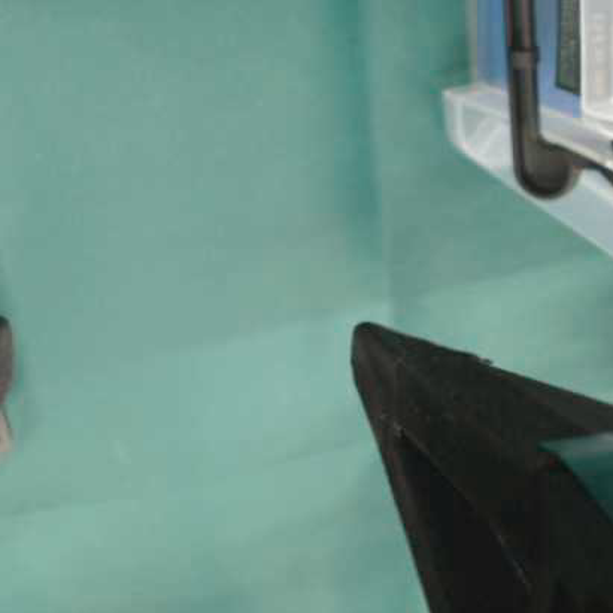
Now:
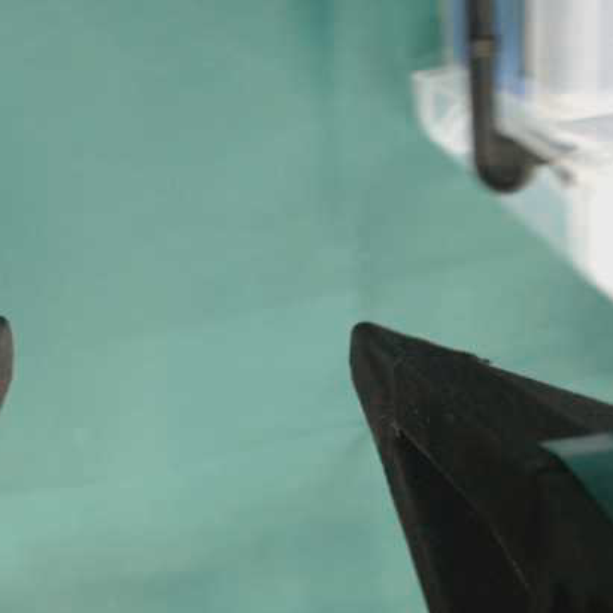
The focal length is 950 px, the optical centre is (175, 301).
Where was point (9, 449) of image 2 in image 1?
[48, 465]
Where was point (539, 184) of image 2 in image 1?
[586, 188]
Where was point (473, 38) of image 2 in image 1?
[512, 49]
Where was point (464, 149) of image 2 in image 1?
[501, 162]
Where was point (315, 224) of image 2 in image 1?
[349, 238]
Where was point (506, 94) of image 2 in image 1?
[544, 105]
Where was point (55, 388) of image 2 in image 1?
[94, 403]
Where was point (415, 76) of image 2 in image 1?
[446, 94]
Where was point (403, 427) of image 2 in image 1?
on the gripper
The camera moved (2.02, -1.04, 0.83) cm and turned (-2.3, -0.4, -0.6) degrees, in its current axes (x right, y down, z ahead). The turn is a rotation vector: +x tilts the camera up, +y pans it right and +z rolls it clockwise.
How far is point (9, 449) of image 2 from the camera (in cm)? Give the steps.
In image 1: (48, 465)
Lens distortion: small
Corrected for the turn = (48, 465) rotated by (2.3, 0.4, 0.6) degrees = (54, 425)
Shift in x = 54 - 9 = 45 px
Pixels from centre = 54 - 175 = -121 px
Depth = (focal length * move right - pixels from centre * move ahead) / shift = (950 * 2.02 - (-121) * 0.83) / 45 = (1919 - (-100.43)) / 45 = 2019.43 / 45 = 44.9 cm
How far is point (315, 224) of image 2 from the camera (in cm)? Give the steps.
In image 1: (349, 238)
Lens distortion: small
Corrected for the turn = (349, 238) rotated by (2.3, 0.4, 0.6) degrees = (357, 201)
Shift in x = 357 - 315 = 42 px
Pixels from centre = 357 - 175 = 182 px
Depth = (focal length * move right - pixels from centre * move ahead) / shift = (950 * 2.02 - 182 * 0.83) / 42 = (1919 - 151.06) / 42 = 1767.94 / 42 = 42.1 cm
